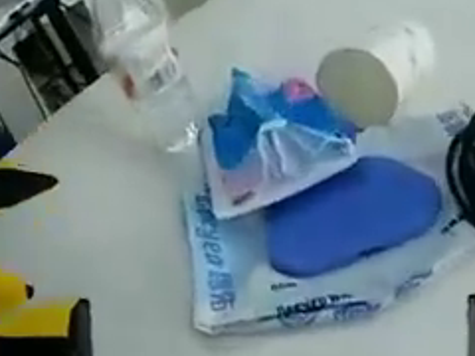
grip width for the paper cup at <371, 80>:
2.0 in
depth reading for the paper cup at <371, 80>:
11.1 in
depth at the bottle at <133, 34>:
11.7 in
